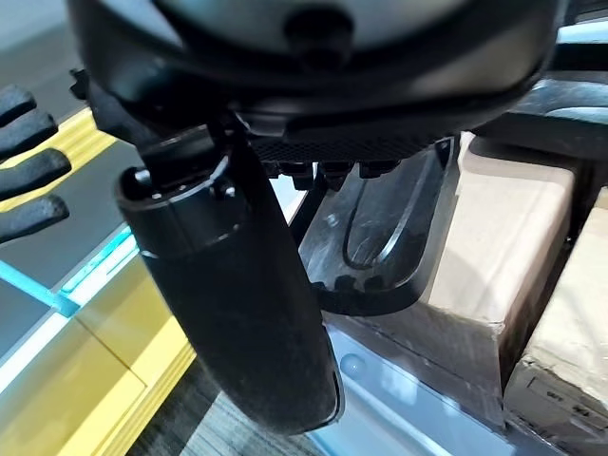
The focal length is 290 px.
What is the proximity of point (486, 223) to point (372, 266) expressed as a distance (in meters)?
0.092

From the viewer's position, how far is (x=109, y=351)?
1.974ft

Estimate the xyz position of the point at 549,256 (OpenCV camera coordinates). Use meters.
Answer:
(0.184, 0.014, 0.215)

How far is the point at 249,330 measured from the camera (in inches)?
2.69

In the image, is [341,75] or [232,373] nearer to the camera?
[341,75]

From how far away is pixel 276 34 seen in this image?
0.042 metres

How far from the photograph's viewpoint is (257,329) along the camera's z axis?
0.069 m

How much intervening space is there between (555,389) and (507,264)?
77 mm

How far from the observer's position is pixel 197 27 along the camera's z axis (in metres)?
0.042

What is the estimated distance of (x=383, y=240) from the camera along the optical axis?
25.5cm

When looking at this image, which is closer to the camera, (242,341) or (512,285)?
(242,341)

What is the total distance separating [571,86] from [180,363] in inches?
26.14

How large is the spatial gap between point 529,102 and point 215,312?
0.290 meters

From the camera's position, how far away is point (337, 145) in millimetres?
65

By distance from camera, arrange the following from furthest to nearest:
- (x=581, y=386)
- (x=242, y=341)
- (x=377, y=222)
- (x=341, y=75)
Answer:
1. (x=377, y=222)
2. (x=581, y=386)
3. (x=242, y=341)
4. (x=341, y=75)

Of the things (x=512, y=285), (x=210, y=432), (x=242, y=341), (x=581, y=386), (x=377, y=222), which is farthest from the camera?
(x=210, y=432)

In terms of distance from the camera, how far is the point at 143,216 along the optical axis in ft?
0.180

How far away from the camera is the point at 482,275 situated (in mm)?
199

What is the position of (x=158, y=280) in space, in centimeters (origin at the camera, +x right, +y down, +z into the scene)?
(-3.2, 0.9, 6.2)

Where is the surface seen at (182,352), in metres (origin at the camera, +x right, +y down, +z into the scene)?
(-0.232, 0.221, 0.548)

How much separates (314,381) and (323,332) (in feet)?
0.044

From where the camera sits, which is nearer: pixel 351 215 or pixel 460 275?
pixel 460 275

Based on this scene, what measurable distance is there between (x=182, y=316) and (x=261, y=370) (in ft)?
0.081
